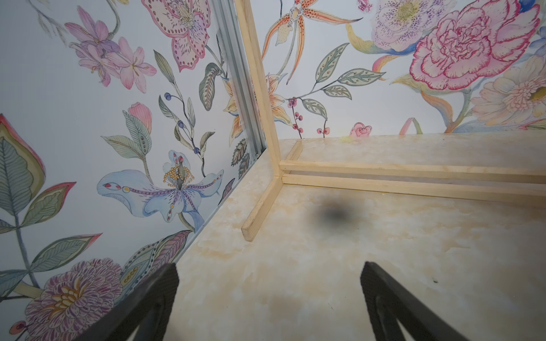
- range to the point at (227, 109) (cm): 48
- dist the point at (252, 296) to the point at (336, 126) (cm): 40
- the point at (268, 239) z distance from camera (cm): 27
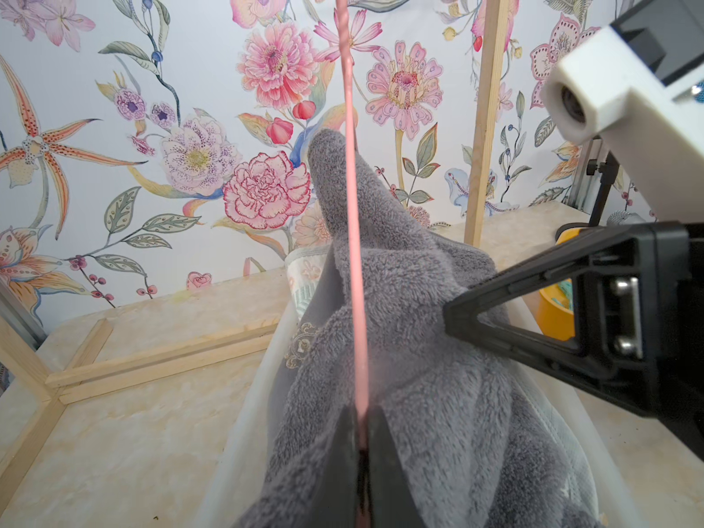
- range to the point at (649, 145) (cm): 11
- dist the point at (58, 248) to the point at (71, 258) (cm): 2
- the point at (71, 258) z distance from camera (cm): 51
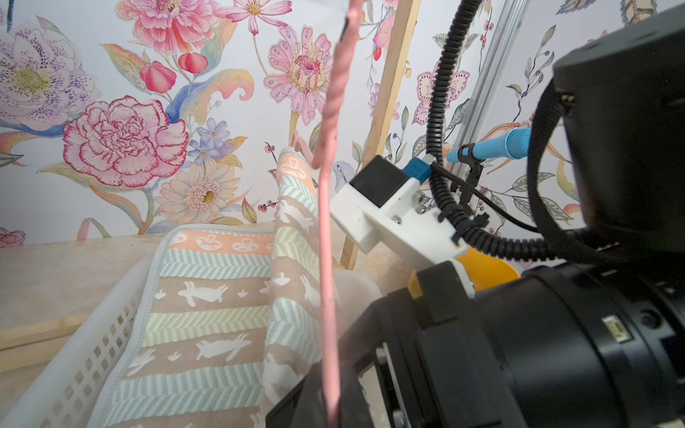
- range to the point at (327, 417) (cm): 7
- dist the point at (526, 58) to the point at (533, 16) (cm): 8
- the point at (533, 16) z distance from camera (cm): 67
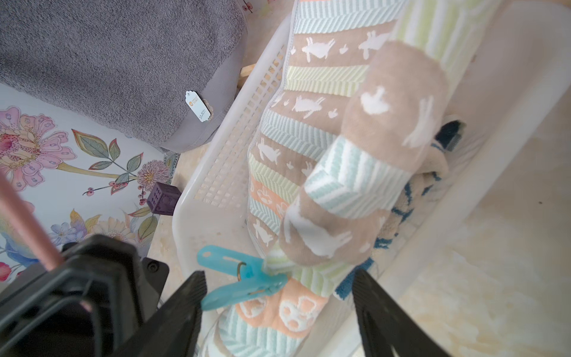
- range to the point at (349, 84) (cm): 17
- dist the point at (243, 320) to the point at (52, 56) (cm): 50
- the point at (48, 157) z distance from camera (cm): 44
